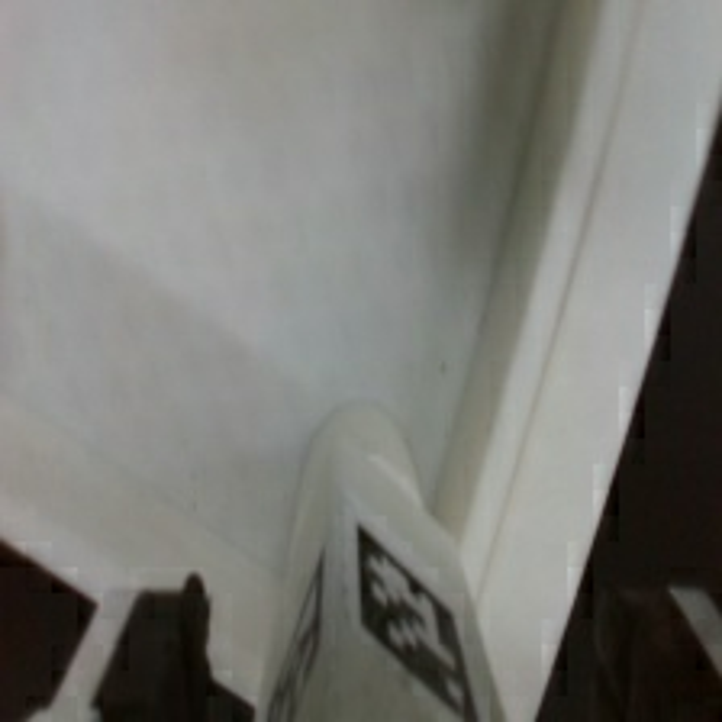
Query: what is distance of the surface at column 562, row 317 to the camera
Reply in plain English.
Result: Maybe 0.110 m.
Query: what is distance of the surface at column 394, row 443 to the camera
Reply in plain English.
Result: Maybe 0.134 m.
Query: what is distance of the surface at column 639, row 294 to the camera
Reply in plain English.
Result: Maybe 0.109 m.
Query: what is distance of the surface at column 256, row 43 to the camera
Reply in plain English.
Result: Maybe 0.125 m.
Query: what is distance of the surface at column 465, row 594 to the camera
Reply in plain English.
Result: Maybe 0.098 m.
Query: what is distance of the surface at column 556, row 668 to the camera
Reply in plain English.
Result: Maybe 0.150 m.
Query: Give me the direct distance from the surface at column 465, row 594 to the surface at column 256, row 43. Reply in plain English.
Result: About 0.087 m.
